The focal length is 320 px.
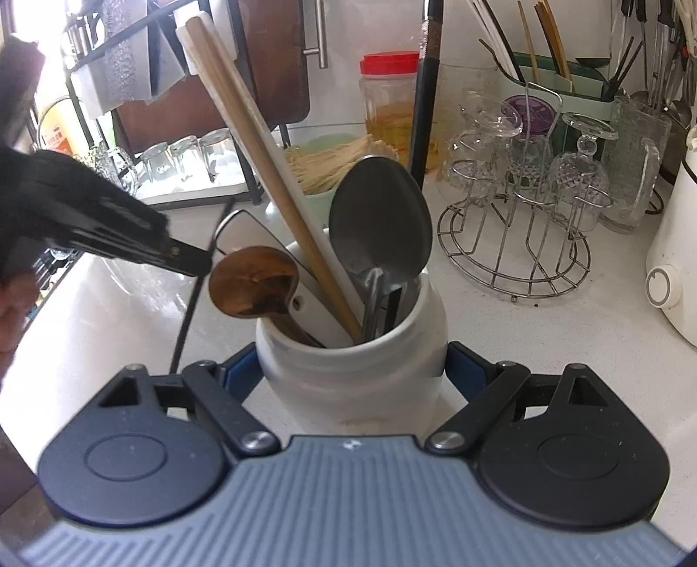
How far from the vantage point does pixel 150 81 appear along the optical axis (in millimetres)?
328

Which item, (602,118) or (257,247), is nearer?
(257,247)

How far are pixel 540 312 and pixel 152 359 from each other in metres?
0.362

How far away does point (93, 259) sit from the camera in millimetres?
403

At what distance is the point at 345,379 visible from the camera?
0.097m

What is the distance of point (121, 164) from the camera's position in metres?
0.434

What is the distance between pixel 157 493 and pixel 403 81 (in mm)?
427

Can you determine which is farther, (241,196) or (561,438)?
(241,196)

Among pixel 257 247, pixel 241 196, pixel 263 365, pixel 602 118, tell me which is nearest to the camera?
pixel 257 247

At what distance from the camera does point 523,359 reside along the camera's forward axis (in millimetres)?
222

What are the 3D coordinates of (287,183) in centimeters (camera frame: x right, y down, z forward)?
(-2.0, -2.5, 9.4)

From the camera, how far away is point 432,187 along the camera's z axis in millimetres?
410

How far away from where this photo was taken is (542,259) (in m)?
0.290

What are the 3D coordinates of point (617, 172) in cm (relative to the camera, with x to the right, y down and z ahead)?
(26.6, -9.7, 23.4)

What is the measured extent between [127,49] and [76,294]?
35.8 centimetres

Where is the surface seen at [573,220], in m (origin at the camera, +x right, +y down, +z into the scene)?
(0.235, -0.051, 0.283)

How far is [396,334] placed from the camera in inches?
3.79

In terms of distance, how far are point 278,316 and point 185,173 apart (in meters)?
0.511

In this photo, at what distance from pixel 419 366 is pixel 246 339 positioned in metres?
0.204

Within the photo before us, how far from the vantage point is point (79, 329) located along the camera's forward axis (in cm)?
29.6

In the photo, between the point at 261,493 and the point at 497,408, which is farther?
the point at 497,408

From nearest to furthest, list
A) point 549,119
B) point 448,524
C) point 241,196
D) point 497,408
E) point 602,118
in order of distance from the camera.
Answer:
point 448,524, point 497,408, point 549,119, point 602,118, point 241,196

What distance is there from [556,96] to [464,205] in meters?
0.186
